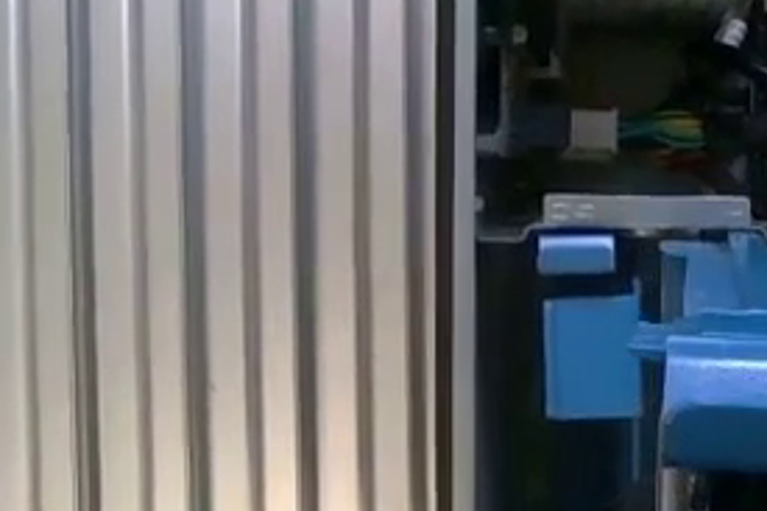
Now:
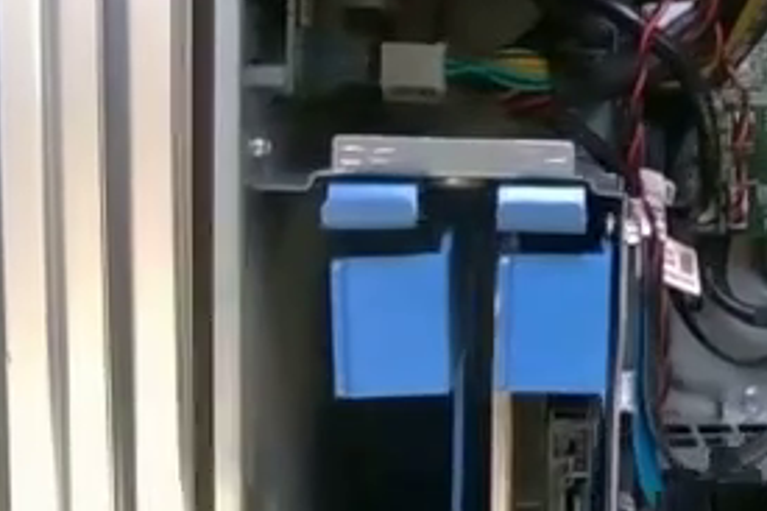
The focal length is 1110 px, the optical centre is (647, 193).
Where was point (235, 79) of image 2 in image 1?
[471, 149]
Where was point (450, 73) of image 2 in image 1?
[622, 135]
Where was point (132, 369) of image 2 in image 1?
[319, 401]
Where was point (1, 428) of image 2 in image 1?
[206, 453]
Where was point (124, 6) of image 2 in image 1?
[313, 76]
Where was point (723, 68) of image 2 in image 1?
out of view
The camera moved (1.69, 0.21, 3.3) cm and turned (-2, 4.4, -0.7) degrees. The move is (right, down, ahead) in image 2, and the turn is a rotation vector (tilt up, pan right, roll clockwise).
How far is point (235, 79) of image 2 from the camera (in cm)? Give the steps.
Match in image 1: (471, 149)
Lens distortion: small
Without the rotation = (471, 149) rotated by (2, -4.4, 0.7) degrees = (383, 106)
Shift in x = 383 − 235 = 148 px
Pixels from centre = 383 − 647 = -264 px
Depth = (focal length × move right − pixels from centre × move ahead) / shift = (1110 × 1.69 − (-264) × 3.3) / 148 = (1875.9 − (-871.2)) / 148 = 2747.1 / 148 = 18.6 cm
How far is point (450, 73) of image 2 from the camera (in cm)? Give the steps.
Match in image 1: (622, 135)
Lens distortion: small
Without the rotation = (622, 135) rotated by (2, -4.4, 0.7) degrees = (537, 95)
Shift in x = 537 − 450 = 87 px
Pixels from centre = 537 − 647 = -110 px
Depth = (focal length × move right − pixels from centre × move ahead) / shift = (1110 × 1.69 − (-110) × 3.3) / 87 = (1875.9 − (-363)) / 87 = 2238.9 / 87 = 25.7 cm
